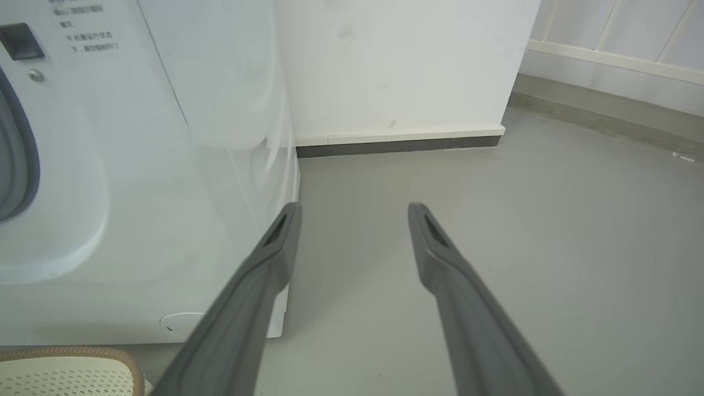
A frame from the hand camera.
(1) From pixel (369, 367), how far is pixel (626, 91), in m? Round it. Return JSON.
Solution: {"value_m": 1.57}
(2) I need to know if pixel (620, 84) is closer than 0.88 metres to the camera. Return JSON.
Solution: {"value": false}
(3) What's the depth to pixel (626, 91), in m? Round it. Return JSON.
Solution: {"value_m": 1.15}
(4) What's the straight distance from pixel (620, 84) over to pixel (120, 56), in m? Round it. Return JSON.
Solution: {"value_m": 1.71}
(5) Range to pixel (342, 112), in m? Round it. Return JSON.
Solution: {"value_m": 0.85}
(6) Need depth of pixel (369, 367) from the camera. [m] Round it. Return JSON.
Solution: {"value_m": 0.45}
